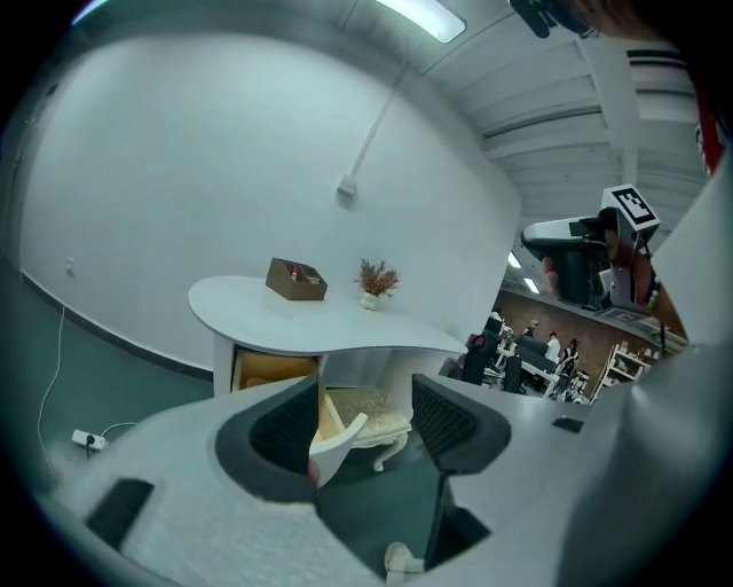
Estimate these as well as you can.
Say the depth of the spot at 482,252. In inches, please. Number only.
56.9
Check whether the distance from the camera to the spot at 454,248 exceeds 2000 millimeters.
no
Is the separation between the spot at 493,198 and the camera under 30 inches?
no
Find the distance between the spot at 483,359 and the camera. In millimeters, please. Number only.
1126
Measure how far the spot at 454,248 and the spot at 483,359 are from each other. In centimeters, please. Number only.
90.4
